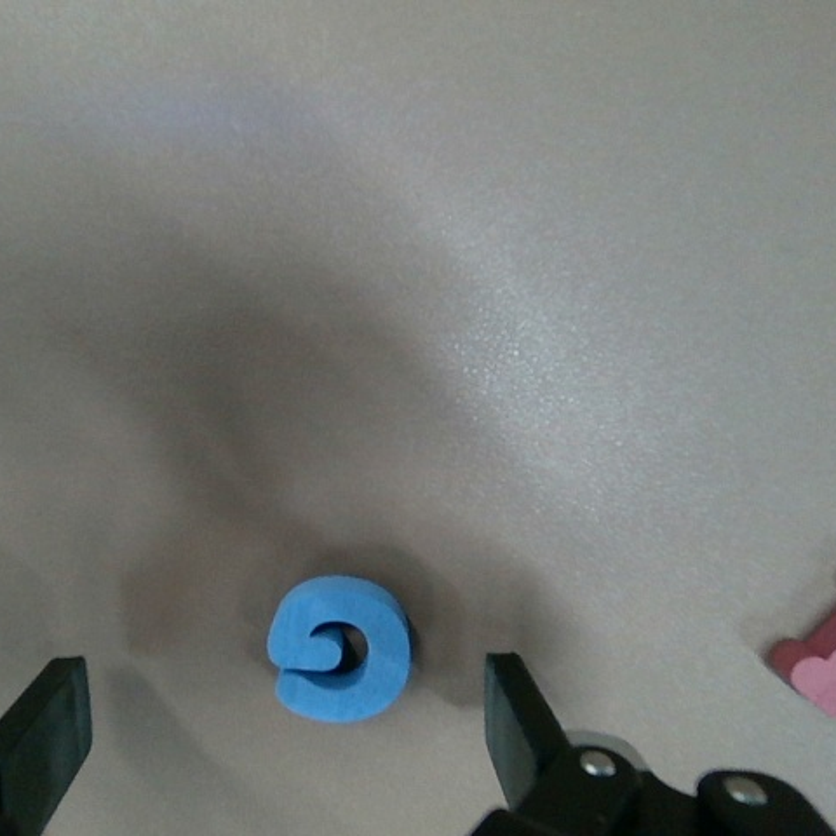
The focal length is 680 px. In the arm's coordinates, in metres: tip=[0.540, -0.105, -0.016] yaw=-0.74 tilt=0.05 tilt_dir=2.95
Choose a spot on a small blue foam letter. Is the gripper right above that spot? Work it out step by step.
Small blue foam letter: at (316, 613)
Where the gripper would land: (288, 665)
Offset right in the image ≈ 0.008 m
Offset up in the image ≈ 0.021 m
Image right, in the arm's axes = (cos(yaw), sin(yaw)) = (cos(-0.74), sin(-0.74)) = (0.738, -0.674)
Image up, in the arm's axes = (-sin(yaw), cos(yaw)) = (0.674, 0.738)
Move = offset right · image right + offset up · image up = 0.008 · (0.738, -0.674) + 0.021 · (0.674, 0.738) = (0.020, 0.010) m
New position = tip + move = (0.540, -0.105) + (0.020, 0.010) = (0.560, -0.095) m
Length of the move = √(0.020² + 0.010²) = 0.022 m
Lined up (within 0.02 m)? 0.022 ≥ 0.02, so no
